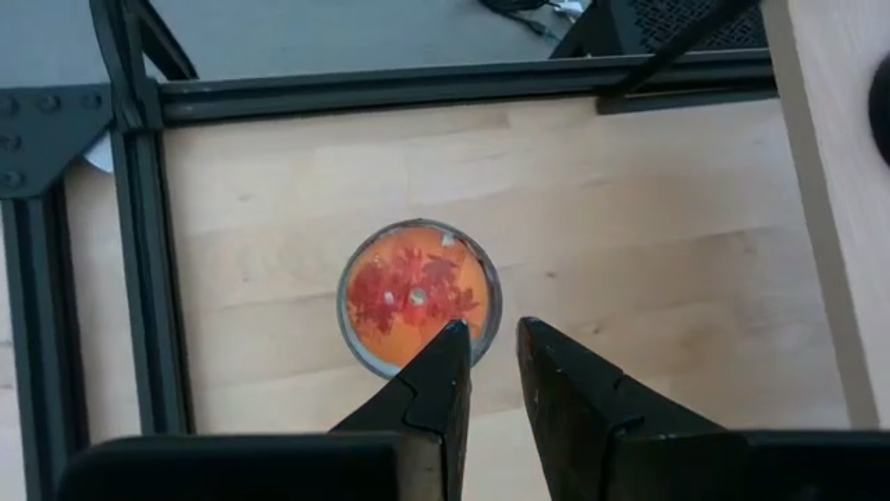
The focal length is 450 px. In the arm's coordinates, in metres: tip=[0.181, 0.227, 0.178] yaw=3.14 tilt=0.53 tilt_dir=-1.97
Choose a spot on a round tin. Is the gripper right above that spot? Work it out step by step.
Round tin: at (419, 280)
Going straight down, the gripper lands at: (418, 324)
Error right in the image ≈ 0.001 m
Error up in the image ≈ 0.022 m
Image right, in the arm's axes = (cos(yaw), sin(yaw)) = (cos(3.14), sin(3.14)) = (-1.000, 0.002)
Image up, in the arm's axes = (-sin(yaw), cos(yaw)) = (-0.002, -1.000)
Move = error right * image right + error up * image up = 0.001 * (-1.000, 0.002) + 0.022 * (-0.002, -1.000) = (-0.001, -0.022) m
Goal = tip + move = (0.181, 0.227) + (-0.001, -0.022) = (0.180, 0.205) m
Distance to move = sqrt((-0.001)^2 + (-0.022)^2) = 0.022 m
Lined up (within 0.02 m)? 0.022 >= 0.02, so no
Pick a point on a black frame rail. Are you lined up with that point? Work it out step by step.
Black frame rail: at (53, 117)
Going straight down, the gripper lands at: (418, 324)
Error right in the image ≈ -0.191 m
Error up in the image ≈ 0.110 m
Image right, in the arm's axes = (cos(yaw), sin(yaw)) = (cos(3.14), sin(3.14)) = (-1.000, 0.002)
Image up, in the arm's axes = (-sin(yaw), cos(yaw)) = (-0.002, -1.000)
Move = error right * image right + error up * image up = -0.191 * (-1.000, 0.002) + 0.110 * (-0.002, -1.000) = (0.191, -0.110) m
Goal = tip + move = (0.181, 0.227) + (0.191, -0.110) = (0.372, 0.117) m
Distance to move = sqrt(0.191^2 + (-0.110)^2) = 0.220 m
Lined up (within 0.02 m)? 0.220 >= 0.02, so no
